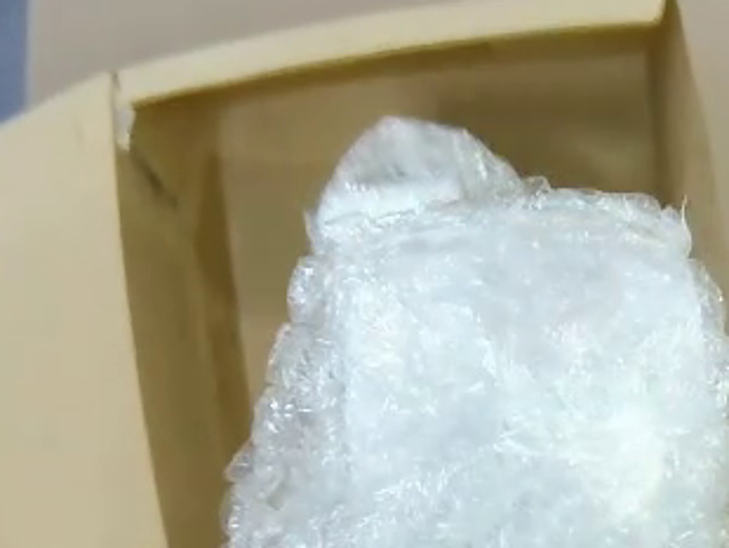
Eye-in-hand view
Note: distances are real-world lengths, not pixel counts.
the point at column 398, row 459 ↔ the point at column 645, row 81 distance: 10.3 inches
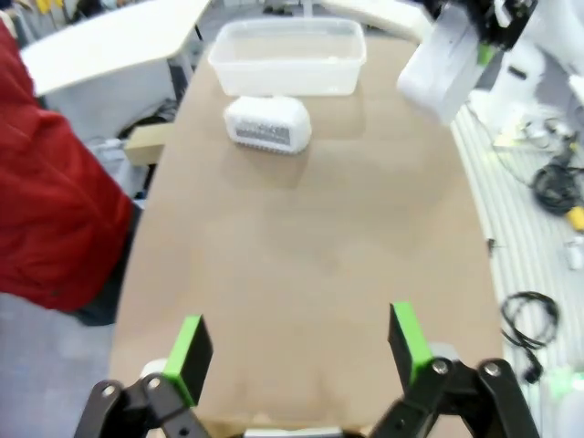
the point at column 10, row 184 ↔ the point at column 219, row 353 distance: 17.3 inches
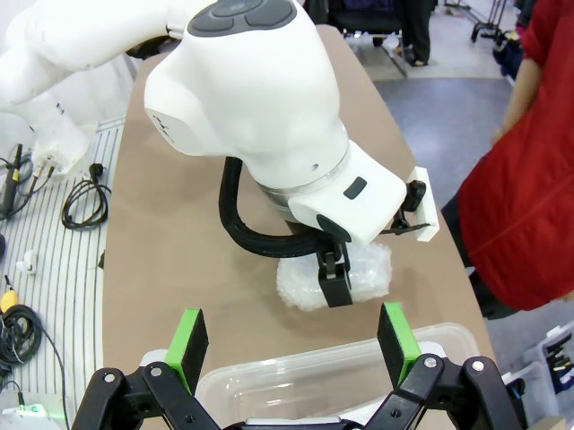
the point at column 357, row 274 ↔ the point at column 300, row 158 distance: 8.6 inches
